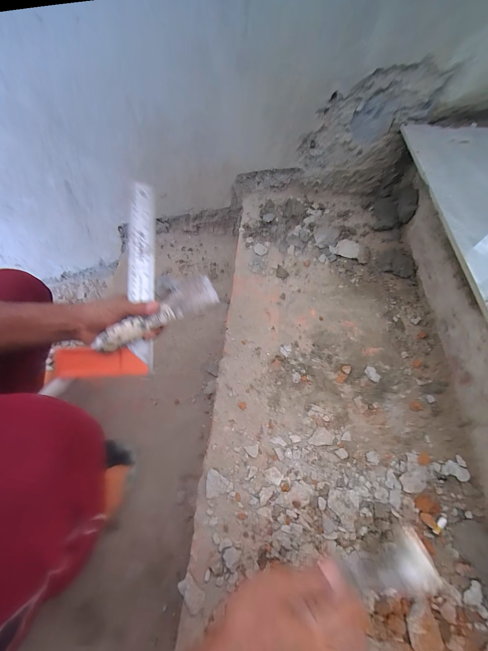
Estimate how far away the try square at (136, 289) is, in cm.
37.9
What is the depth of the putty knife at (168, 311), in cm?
38.7
